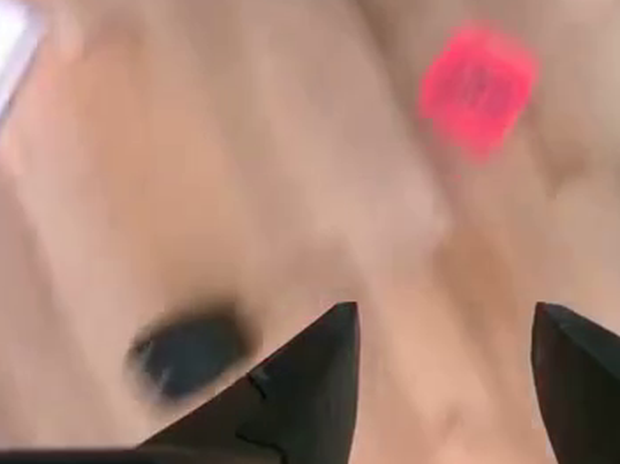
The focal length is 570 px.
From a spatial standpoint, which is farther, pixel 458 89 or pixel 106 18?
pixel 106 18

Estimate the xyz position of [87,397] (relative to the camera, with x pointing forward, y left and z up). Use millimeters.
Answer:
(281, 100, -76)

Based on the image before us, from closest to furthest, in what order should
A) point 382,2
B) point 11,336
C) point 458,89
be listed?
point 458,89 → point 382,2 → point 11,336

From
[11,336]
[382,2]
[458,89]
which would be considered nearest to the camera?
[458,89]

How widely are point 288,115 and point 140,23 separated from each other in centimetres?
8.1

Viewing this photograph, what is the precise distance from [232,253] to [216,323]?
31 millimetres

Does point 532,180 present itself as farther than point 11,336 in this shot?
No

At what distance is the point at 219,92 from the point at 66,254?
104 millimetres

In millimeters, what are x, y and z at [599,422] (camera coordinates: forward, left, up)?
(71, -38, -25)

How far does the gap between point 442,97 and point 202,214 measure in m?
0.120

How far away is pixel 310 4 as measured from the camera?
0.247 metres

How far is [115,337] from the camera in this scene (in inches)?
10.88

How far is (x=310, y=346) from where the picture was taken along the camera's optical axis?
86 mm

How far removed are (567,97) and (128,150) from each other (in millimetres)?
191

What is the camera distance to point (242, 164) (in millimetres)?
257

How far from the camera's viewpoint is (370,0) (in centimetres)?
23.9

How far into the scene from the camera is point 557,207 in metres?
0.218

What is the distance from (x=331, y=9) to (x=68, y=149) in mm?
136

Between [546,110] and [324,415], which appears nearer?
[324,415]

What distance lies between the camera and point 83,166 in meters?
0.280

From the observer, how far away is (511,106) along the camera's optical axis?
18.9 cm

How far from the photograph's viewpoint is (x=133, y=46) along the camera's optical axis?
0.272m

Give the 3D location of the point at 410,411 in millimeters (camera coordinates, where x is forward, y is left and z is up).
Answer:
(237, -42, -76)
